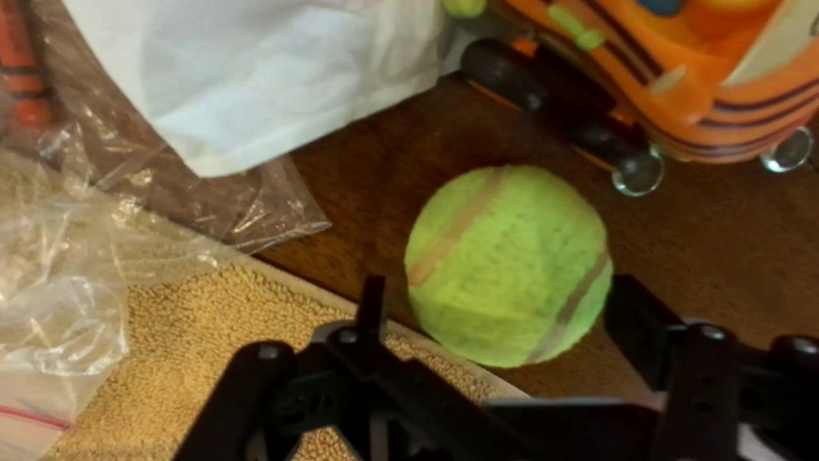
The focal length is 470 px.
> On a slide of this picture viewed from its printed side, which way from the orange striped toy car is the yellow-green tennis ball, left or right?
left
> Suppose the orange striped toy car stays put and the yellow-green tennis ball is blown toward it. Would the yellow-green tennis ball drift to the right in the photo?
yes
